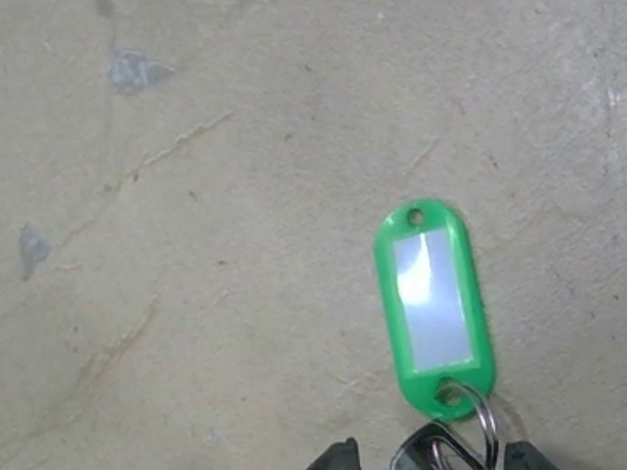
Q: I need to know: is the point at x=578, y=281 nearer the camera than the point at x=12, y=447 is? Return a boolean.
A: true
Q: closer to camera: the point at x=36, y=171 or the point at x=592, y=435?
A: The point at x=592, y=435, by the look of it.
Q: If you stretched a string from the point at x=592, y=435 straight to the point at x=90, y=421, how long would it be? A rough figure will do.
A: Just about 158mm.
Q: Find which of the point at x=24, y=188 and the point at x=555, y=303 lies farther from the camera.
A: The point at x=24, y=188 sits farther back.
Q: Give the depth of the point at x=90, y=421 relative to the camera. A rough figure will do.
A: It's 234mm away.
